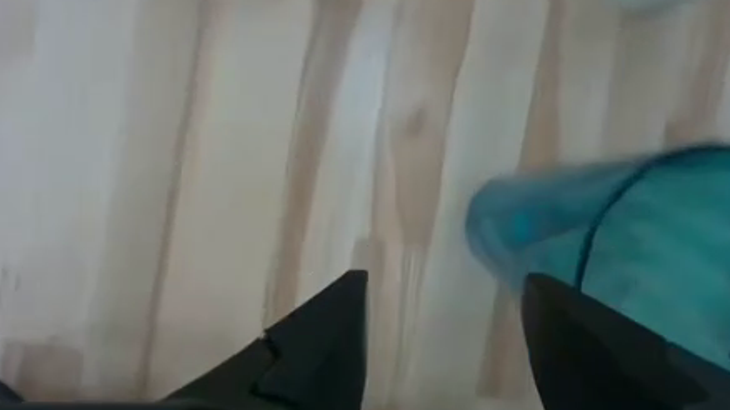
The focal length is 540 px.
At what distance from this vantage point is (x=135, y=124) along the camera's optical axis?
28.4 centimetres

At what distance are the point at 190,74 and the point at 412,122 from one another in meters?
0.12

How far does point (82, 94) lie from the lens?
27.9 centimetres

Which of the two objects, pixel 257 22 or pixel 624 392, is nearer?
pixel 624 392

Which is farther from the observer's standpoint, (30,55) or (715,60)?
(715,60)

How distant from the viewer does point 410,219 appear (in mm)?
306

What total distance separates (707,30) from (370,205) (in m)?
0.23

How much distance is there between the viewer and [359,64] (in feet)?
0.96

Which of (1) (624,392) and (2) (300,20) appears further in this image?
(2) (300,20)

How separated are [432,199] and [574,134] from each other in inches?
3.68

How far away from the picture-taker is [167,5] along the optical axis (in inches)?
10.99

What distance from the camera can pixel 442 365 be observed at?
1.040 feet

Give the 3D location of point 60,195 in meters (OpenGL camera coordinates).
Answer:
(-0.154, 0.005, -0.283)

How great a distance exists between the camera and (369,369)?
312 mm

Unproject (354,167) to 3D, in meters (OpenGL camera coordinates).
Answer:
(-0.006, 0.021, -0.299)

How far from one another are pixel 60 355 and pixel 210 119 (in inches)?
5.80

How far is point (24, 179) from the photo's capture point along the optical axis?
281 millimetres

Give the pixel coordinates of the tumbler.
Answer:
(680, 255)
